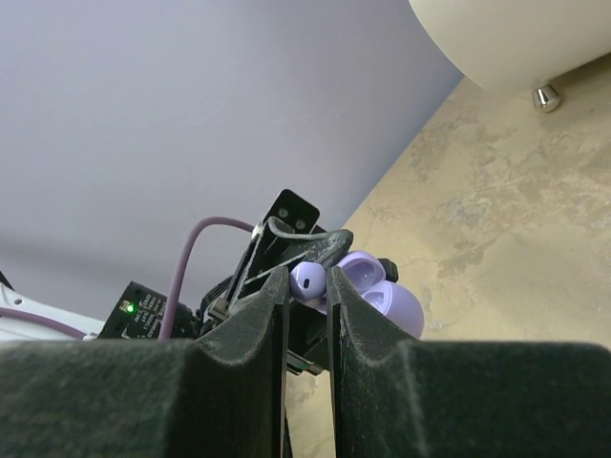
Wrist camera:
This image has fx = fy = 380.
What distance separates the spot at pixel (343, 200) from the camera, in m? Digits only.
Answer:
0.715
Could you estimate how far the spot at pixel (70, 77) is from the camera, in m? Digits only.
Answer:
0.562
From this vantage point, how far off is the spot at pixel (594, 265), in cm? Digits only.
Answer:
29.4
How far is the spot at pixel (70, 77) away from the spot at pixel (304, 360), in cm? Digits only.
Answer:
58.8
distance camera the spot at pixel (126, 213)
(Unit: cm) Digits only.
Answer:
66.0
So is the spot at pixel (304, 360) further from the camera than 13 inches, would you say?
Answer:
No.
